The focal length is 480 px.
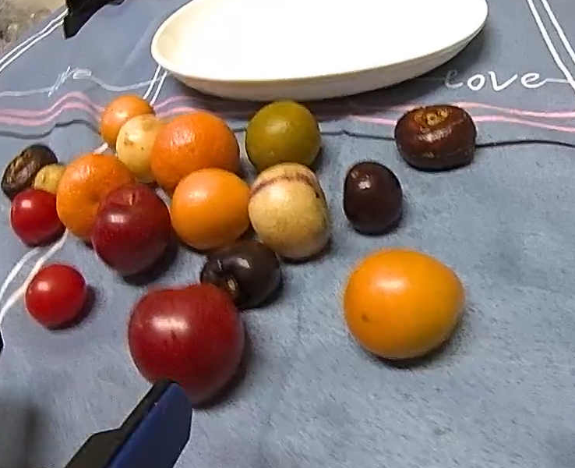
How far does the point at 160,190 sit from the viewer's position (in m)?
0.259

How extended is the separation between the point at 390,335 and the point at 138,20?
0.481 metres

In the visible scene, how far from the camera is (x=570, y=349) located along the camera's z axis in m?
0.145

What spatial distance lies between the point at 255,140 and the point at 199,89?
90 millimetres

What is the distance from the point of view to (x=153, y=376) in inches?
6.00

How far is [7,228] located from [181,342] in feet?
0.636

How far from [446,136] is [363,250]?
0.072 meters

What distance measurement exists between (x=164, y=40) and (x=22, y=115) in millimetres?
159

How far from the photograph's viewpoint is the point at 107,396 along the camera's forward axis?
17.5cm

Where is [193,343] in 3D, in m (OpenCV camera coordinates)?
(-0.031, 0.034, 0.149)

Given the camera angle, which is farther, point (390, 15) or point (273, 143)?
point (390, 15)

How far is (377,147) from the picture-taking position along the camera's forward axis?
0.812 feet

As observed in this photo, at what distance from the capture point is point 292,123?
228 millimetres

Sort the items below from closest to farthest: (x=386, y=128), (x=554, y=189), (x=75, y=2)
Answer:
(x=554, y=189)
(x=386, y=128)
(x=75, y=2)

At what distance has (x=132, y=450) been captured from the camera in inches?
3.32

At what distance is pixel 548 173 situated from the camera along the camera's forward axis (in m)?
0.206

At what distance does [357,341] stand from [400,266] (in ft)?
0.098

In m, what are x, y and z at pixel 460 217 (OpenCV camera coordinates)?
(0.076, -0.008, 0.201)

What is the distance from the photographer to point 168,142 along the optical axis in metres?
0.228

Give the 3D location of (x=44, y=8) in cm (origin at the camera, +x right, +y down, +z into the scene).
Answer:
(-85.3, -73.1, 133.4)

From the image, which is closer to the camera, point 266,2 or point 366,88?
point 366,88

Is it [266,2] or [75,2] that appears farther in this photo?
[75,2]

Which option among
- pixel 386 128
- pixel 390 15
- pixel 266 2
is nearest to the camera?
pixel 386 128
